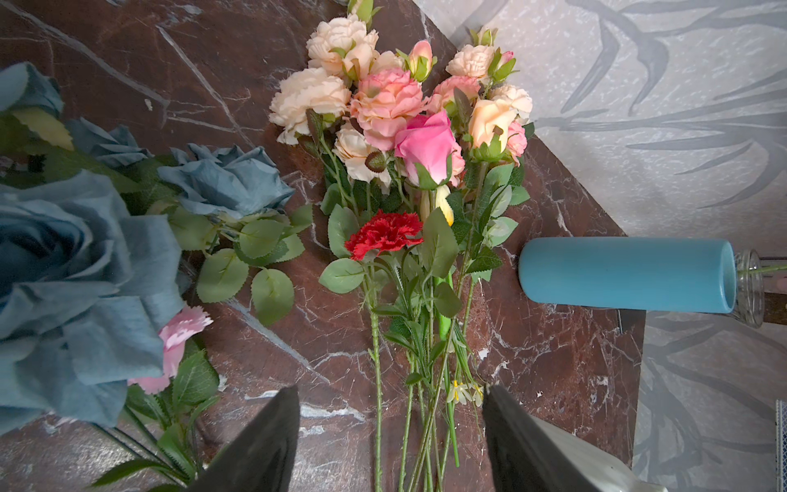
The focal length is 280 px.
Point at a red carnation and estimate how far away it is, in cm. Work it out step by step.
Pixel: (389, 233)
Edge pixels: (345, 242), (420, 221)
Size in pixels = sqrt((420 - 345)^2 + (242 - 221)^2) = 78 px
Actual size ≈ 7.0 cm
Distance = focal length * actual size / size in pixels = 280 * 7.0 / 78 = 25.1 cm
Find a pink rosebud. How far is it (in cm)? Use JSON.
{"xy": [517, 142], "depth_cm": 33.8}
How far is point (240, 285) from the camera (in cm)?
23.7
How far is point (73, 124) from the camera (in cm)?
16.4
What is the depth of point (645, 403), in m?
0.69
